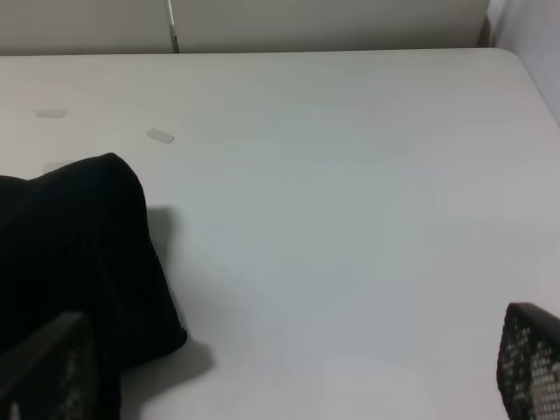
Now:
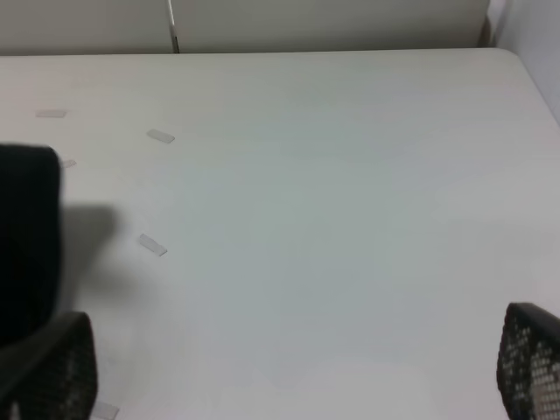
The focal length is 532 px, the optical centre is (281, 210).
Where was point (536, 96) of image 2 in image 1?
[536, 96]
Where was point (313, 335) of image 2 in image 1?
[313, 336]
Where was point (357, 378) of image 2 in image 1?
[357, 379]
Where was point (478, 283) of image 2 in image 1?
[478, 283]
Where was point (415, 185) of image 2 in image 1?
[415, 185]
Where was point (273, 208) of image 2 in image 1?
[273, 209]
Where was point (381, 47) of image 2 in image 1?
[381, 47]
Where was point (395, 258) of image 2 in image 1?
[395, 259]
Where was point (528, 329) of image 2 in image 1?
on the gripper
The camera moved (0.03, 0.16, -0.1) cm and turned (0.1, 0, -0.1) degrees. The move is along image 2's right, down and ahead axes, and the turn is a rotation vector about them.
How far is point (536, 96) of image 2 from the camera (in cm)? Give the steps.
In image 1: (536, 96)
Lens distortion: small
With the camera's turn undone = (536, 96) rotated by (-0.1, 0, 0.1) degrees = (536, 97)
Disparity in y = 97 - 96 = 1 px, too small to triangulate
Depth: about 62.2 cm
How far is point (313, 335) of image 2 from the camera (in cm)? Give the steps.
In image 1: (313, 336)
Lens distortion: small
With the camera's turn undone = (313, 336) rotated by (-0.1, 0, 0.1) degrees = (313, 337)
Disparity in y = 337 - 335 = 2 px, too small to triangulate
Depth: about 41.4 cm
